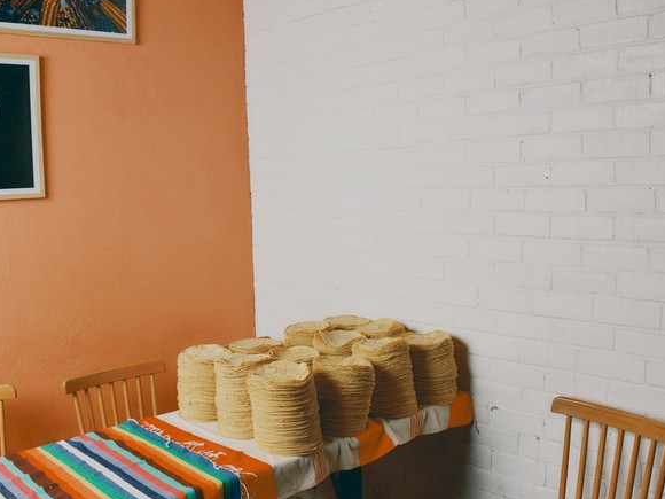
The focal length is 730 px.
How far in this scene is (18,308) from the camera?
10.2ft

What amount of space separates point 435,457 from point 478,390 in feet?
1.38

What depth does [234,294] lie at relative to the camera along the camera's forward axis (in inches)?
153

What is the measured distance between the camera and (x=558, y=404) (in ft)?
8.68

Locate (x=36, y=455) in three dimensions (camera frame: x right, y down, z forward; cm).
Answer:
(-101, 70, 240)

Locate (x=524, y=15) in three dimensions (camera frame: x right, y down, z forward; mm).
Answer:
(703, -860, 2724)

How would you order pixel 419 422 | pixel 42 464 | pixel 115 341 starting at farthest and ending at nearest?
pixel 115 341 > pixel 419 422 > pixel 42 464

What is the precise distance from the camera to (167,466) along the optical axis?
2.31m

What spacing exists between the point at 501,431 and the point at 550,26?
1555 mm

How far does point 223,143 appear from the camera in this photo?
3.80 metres

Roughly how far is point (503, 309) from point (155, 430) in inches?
55.4

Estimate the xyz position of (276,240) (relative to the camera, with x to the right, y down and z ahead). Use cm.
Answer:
(-30, -5, 382)

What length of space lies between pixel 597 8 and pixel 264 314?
2229 millimetres

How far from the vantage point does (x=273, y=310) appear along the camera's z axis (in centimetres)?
389

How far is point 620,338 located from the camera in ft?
8.40

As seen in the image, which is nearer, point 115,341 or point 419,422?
point 419,422

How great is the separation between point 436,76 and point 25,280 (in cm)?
197

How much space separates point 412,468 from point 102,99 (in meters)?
2.22

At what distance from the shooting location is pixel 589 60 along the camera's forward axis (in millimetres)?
2560

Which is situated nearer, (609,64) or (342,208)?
(609,64)

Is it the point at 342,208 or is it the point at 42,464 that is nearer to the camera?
the point at 42,464

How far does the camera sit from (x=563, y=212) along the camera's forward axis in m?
2.67

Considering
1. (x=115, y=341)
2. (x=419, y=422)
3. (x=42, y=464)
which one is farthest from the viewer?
(x=115, y=341)
